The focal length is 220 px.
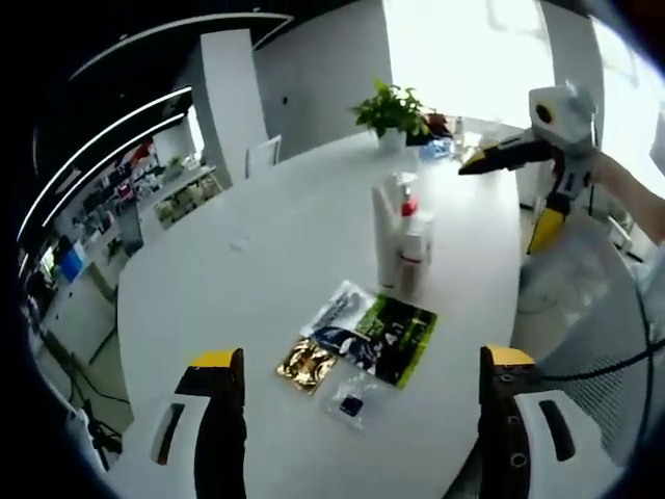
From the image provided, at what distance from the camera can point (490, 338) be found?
0.243m

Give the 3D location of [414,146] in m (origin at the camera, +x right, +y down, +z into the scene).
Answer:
(0.326, -0.592, 1.056)

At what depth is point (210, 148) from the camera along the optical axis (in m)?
2.048

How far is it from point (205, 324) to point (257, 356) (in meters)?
0.141

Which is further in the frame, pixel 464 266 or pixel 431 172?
pixel 431 172

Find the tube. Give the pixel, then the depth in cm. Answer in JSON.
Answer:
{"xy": [387, 234], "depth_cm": 24.6}

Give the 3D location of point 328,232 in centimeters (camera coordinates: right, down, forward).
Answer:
(-5.6, -5.2, 49.0)

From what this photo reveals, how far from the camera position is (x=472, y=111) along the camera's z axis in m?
1.607

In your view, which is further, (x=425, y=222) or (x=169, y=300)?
(x=169, y=300)

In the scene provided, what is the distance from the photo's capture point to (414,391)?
214 mm

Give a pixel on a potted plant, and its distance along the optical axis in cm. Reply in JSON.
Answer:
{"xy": [393, 104], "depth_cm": 84.2}

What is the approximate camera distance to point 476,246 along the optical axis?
386mm

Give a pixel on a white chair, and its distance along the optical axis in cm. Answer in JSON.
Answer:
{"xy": [265, 156], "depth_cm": 117.1}

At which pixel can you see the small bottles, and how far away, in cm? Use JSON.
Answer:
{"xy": [410, 255], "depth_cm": 26.4}

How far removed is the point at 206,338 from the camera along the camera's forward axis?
0.974ft

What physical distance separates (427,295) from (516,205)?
1.457 feet

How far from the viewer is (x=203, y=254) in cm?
50.3

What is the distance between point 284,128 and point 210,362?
10.839ft

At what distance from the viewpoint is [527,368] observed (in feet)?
0.217

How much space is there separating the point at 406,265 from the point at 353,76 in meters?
2.621

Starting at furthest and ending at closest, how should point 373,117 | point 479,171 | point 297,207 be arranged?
point 373,117 > point 297,207 > point 479,171
